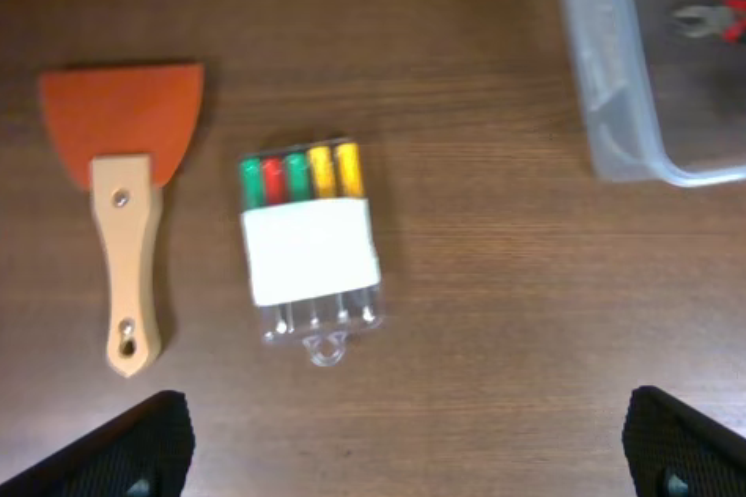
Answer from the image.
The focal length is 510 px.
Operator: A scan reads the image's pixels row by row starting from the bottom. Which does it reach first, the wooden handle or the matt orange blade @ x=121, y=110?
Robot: the wooden handle
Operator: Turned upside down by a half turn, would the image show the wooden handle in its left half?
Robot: no
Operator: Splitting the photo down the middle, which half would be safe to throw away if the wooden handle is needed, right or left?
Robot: right
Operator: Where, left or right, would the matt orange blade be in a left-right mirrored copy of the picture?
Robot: right
